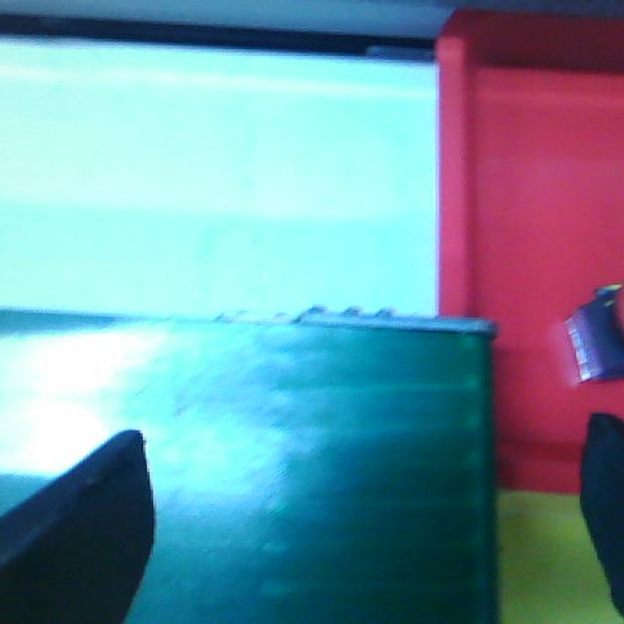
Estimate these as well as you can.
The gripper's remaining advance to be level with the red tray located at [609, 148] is 0.27m.
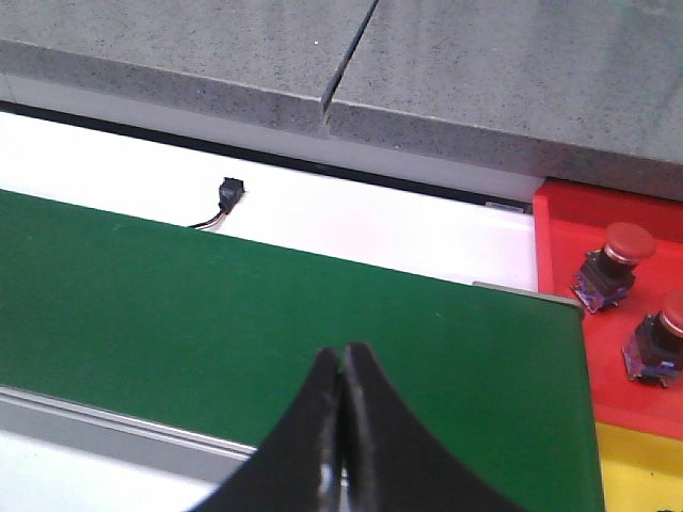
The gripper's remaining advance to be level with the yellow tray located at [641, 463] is 0.19m.
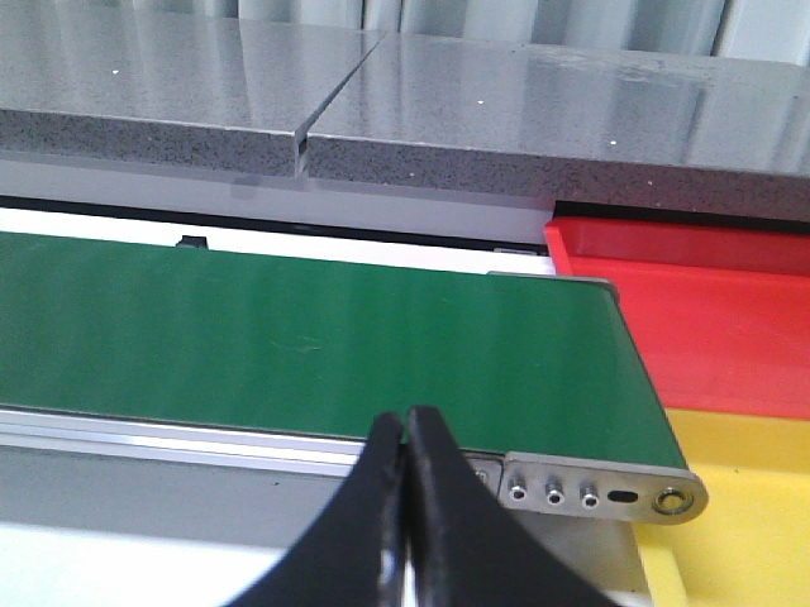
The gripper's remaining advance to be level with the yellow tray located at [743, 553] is 0.14m.
